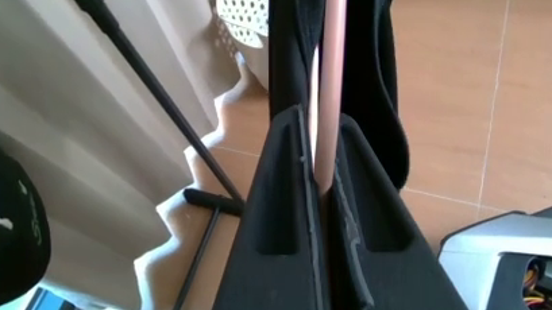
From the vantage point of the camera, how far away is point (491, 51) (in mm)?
1282

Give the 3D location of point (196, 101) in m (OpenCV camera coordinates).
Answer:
(-0.221, -0.150, 1.224)

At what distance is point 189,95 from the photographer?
1178 mm

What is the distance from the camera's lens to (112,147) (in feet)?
3.116

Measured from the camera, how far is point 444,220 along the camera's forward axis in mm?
1077

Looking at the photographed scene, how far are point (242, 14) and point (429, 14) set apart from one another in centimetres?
61.3

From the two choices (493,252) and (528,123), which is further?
(528,123)

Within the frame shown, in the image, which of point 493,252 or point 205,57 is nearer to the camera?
point 493,252

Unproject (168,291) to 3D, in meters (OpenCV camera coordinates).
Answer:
(-0.282, 0.358, 1.159)

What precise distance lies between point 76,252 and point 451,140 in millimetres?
957

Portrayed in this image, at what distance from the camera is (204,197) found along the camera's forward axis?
1237 mm

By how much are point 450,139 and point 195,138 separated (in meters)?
0.703

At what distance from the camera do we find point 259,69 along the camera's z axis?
1.286m

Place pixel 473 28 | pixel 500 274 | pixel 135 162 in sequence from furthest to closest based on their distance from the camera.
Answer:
1. pixel 473 28
2. pixel 135 162
3. pixel 500 274

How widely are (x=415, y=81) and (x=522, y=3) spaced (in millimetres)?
444

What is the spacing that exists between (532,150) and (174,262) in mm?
982

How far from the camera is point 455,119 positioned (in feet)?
3.950

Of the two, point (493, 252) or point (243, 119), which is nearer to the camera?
point (493, 252)

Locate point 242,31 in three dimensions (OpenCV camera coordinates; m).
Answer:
(-0.087, -0.322, 1.130)

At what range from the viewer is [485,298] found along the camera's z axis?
0.791 metres

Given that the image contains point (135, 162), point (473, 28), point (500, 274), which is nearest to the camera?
point (500, 274)

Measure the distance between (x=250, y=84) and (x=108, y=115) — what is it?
615 millimetres

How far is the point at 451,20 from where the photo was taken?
1371 millimetres
